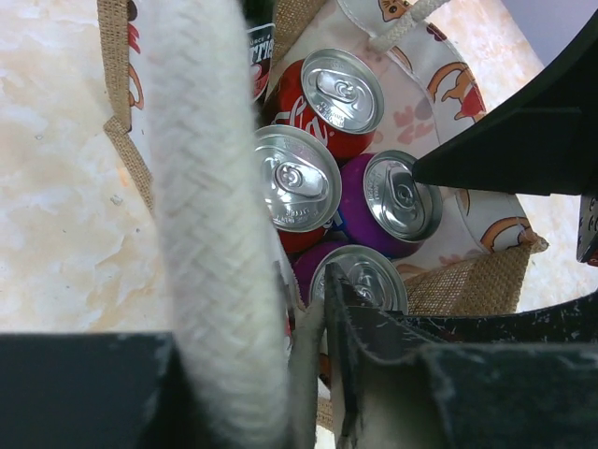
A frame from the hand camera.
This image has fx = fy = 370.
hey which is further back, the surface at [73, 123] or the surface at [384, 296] the surface at [73, 123]
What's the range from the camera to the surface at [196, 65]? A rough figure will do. 60 mm
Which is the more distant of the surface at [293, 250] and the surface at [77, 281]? the surface at [77, 281]
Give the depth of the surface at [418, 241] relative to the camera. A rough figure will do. 193 mm
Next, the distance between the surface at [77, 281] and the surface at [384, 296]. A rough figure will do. 184 mm
